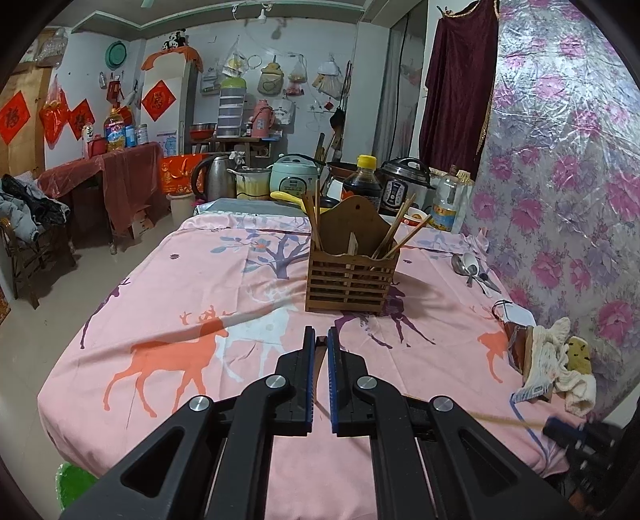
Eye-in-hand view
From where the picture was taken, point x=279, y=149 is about 232.3cm away.
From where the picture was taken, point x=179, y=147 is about 190.0cm away.
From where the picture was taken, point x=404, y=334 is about 40.5cm away.
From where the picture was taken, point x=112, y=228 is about 130.2cm away.
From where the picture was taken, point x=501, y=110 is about 52.3cm away.
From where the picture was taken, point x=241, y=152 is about 190.8cm away.
